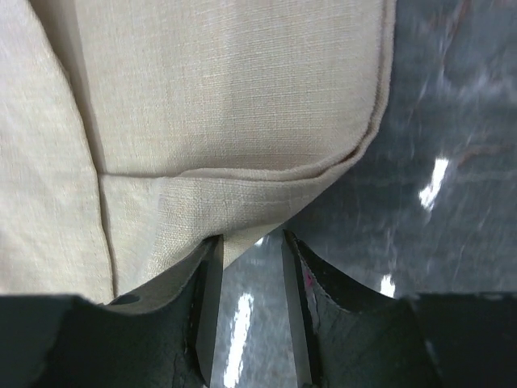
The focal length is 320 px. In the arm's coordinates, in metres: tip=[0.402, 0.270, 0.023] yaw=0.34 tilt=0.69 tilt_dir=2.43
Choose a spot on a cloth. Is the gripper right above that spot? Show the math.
Cloth: pixel (167, 124)
Going straight down, the gripper lands at: (253, 238)
Offset right in the image: about -0.046 m
Offset up in the image: about 0.052 m
Image right, in the arm's axes = (cos(yaw), sin(yaw)) = (cos(0.34), sin(0.34)) = (0.943, 0.333)
Image up, in the arm's axes = (-sin(yaw), cos(yaw)) = (-0.333, 0.943)
Move = offset right * image right + offset up * image up = -0.046 * (0.943, 0.333) + 0.052 * (-0.333, 0.943) = (-0.061, 0.034) m
Target = tip + move = (0.402, 0.270) + (-0.061, 0.034) = (0.341, 0.304) m
Distance to move = sqrt((-0.061)^2 + 0.034^2) = 0.070 m
Lined up (within 0.02 m)? 0.070 >= 0.02, so no
